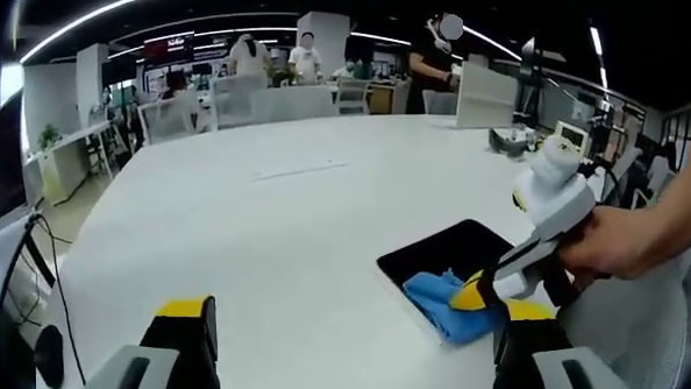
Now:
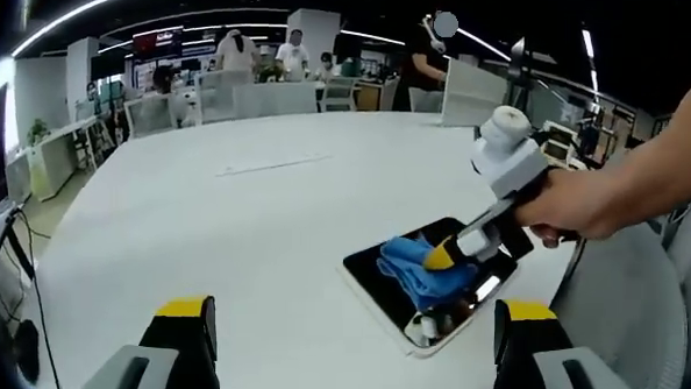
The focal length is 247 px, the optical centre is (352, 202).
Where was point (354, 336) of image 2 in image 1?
[384, 335]
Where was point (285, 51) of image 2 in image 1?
[298, 55]
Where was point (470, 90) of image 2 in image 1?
[483, 92]
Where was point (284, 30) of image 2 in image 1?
[294, 34]
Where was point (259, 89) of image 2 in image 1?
[275, 93]
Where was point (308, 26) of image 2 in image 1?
[319, 29]
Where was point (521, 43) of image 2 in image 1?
[531, 43]
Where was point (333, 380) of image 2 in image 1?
[366, 377]
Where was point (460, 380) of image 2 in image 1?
[481, 374]
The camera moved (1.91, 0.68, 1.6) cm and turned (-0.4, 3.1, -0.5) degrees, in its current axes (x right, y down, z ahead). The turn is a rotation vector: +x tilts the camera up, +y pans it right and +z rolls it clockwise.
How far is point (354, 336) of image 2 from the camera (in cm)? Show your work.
Match in image 1: (384, 335)
Lens distortion: too large to triangulate
Depth by eye ≈ 23.0 cm
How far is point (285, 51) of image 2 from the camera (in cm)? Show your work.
Match in image 1: (298, 55)
Lens distortion: too large to triangulate
Depth by eye ≈ 349.6 cm
